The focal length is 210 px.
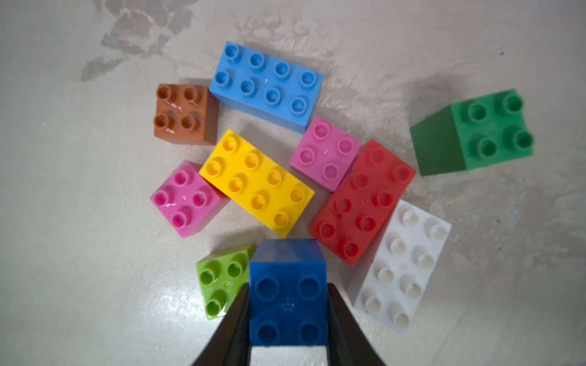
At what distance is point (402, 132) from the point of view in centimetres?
14.0

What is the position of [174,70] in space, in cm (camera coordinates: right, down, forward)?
(-8.5, -7.6, 15.1)

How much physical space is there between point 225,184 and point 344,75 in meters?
0.106

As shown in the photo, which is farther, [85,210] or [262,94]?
[85,210]

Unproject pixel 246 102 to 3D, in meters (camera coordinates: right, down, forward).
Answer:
(-0.027, -0.045, 0.127)

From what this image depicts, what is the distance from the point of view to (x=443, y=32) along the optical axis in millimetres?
142

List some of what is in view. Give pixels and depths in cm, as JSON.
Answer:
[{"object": "pink brick", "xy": [185, 197], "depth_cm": 12.6}, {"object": "lime green brick", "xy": [222, 282], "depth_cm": 12.2}, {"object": "dark green brick", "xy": [472, 133], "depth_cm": 9.9}, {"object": "light blue brick", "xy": [266, 85], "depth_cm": 12.7}, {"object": "dark blue brick", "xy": [287, 304], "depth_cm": 8.4}, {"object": "brown brick", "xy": [185, 113], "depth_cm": 12.9}]

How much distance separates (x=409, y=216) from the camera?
118 mm

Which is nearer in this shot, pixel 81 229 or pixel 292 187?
pixel 292 187

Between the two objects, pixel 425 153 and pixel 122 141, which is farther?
pixel 122 141

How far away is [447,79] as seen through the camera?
14.0 centimetres

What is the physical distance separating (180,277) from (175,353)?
1.87 inches

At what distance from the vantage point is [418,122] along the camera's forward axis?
0.458ft

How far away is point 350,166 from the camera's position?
4.82 inches

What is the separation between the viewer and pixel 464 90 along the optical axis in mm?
139

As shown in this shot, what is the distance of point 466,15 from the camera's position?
0.142 meters

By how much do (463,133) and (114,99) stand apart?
0.223 metres

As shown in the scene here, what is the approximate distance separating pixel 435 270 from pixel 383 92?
0.117 meters
